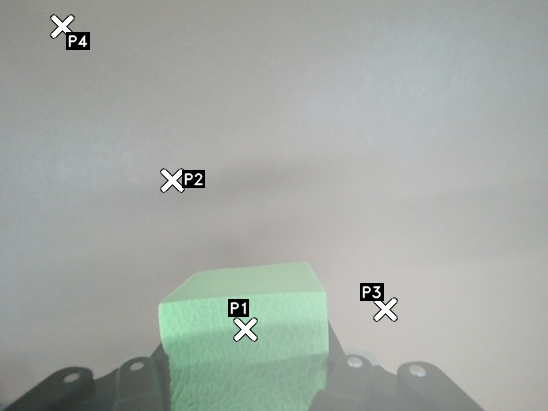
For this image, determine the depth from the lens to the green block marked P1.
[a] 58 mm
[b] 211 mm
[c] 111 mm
c
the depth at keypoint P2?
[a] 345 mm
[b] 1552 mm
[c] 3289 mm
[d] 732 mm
a
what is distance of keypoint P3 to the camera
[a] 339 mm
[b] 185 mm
a
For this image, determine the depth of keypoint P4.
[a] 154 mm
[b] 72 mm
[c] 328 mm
c
